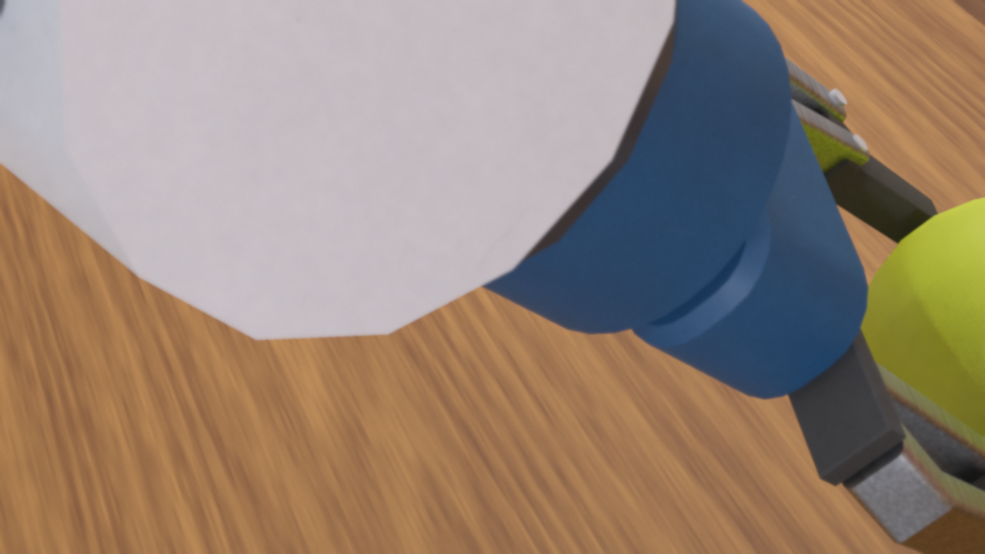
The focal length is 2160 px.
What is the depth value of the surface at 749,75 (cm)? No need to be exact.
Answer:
Around 38 cm
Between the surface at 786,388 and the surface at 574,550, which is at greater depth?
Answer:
The surface at 574,550
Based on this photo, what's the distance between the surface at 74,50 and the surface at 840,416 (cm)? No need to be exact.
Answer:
Around 18 cm
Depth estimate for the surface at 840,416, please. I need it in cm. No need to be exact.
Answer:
Around 40 cm
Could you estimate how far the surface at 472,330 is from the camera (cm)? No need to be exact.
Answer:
Around 69 cm
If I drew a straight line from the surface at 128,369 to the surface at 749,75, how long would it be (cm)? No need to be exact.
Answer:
Around 37 cm
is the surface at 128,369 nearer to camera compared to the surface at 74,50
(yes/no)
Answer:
No
